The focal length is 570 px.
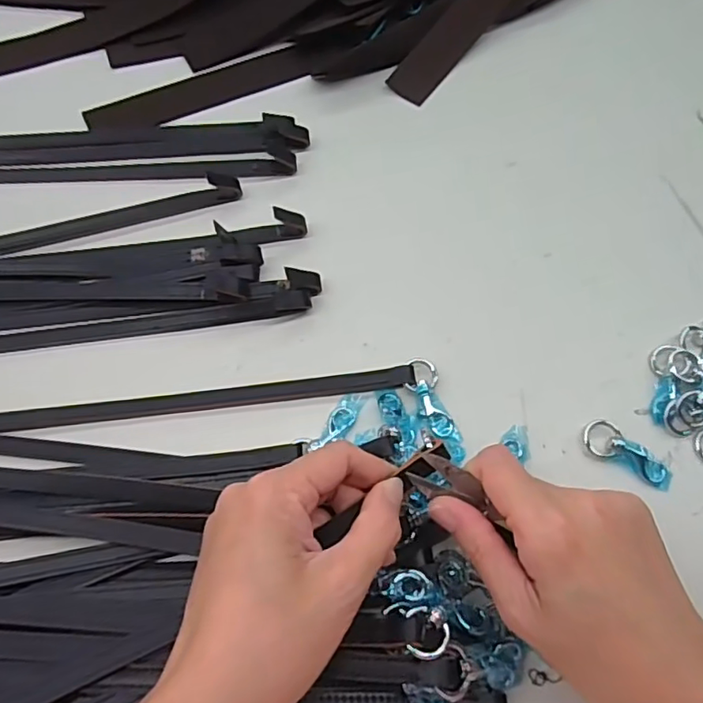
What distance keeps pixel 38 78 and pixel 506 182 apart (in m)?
0.376

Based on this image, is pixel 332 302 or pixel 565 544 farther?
pixel 332 302

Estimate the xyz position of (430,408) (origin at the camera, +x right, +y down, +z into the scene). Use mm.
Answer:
(48, 35, 344)

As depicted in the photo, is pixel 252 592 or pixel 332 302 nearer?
pixel 252 592

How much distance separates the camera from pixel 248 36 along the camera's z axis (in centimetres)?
46.0

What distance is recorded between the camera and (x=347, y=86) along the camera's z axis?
45.4cm

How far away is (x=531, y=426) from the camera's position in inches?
13.59

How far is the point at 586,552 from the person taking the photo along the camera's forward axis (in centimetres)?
23.4

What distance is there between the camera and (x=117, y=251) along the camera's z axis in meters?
0.390

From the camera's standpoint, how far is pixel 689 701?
21.8 centimetres

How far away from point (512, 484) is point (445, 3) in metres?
0.404

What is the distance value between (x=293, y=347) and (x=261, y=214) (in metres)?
0.104

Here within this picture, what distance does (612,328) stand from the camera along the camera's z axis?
1.210 feet

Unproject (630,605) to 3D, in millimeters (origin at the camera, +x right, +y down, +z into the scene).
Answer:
(113, 102, 228)

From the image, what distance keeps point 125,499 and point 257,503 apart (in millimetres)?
120

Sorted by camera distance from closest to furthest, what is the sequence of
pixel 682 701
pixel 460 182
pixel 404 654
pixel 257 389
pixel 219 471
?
pixel 682 701 → pixel 404 654 → pixel 219 471 → pixel 257 389 → pixel 460 182

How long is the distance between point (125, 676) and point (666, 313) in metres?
0.374

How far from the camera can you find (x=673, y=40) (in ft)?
1.605

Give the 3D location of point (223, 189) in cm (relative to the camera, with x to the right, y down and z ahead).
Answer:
(-9.1, -11.5, 40.2)

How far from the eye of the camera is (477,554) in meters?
0.262

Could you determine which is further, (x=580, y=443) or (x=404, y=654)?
(x=580, y=443)

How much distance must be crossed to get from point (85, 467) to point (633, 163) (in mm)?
439

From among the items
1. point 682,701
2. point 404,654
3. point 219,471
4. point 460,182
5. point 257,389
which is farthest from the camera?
point 460,182
